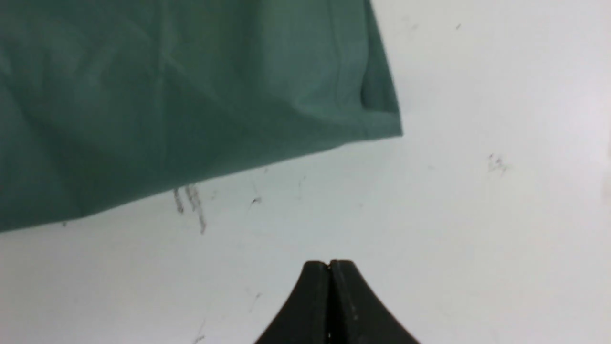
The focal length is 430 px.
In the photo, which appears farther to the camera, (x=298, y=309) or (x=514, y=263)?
(x=514, y=263)

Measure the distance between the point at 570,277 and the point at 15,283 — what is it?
410mm

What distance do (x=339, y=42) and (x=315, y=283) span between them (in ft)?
0.71

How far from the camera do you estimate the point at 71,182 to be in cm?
32.1

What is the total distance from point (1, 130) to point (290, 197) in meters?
0.20

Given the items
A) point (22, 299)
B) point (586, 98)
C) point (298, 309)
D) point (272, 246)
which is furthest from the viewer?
point (22, 299)

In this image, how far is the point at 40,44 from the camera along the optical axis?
1.042ft

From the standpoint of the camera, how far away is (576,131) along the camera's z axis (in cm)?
26.2

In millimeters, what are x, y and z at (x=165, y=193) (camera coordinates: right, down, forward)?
(-110, 10, 320)

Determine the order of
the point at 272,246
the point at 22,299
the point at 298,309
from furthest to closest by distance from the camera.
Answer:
the point at 22,299 > the point at 272,246 > the point at 298,309

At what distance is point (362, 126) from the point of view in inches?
11.18

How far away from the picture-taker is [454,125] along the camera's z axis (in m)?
0.28

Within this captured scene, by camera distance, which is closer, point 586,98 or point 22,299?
point 586,98

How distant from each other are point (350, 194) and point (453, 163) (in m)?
0.07

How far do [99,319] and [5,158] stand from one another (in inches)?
5.45

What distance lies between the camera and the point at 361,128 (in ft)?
0.93

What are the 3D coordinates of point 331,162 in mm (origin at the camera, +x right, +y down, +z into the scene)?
(11, -12, 293)

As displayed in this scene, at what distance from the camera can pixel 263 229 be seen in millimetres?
306

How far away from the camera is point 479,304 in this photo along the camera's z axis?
0.28m

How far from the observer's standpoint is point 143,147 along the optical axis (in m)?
0.31

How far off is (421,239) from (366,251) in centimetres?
3.7

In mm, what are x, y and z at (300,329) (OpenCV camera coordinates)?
(-3, 28, 81)

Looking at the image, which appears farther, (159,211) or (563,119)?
(159,211)
